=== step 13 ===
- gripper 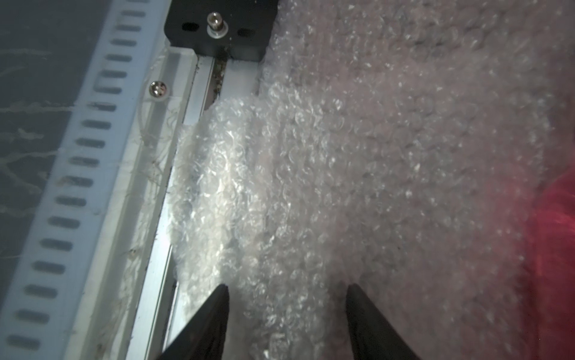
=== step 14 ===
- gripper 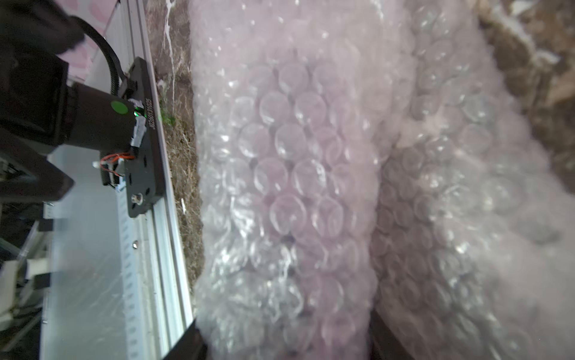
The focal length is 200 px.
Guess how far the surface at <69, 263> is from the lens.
38.6cm.
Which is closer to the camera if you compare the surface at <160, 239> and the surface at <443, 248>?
The surface at <443, 248>.
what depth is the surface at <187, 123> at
20.9cm.
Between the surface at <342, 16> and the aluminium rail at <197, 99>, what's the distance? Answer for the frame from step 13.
10.9cm.
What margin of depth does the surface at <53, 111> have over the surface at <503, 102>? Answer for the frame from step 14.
11.0cm.
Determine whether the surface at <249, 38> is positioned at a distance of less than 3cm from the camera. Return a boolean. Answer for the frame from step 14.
False
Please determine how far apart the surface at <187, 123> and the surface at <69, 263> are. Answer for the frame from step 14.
41.4cm.
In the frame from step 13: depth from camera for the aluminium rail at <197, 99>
12.4cm.
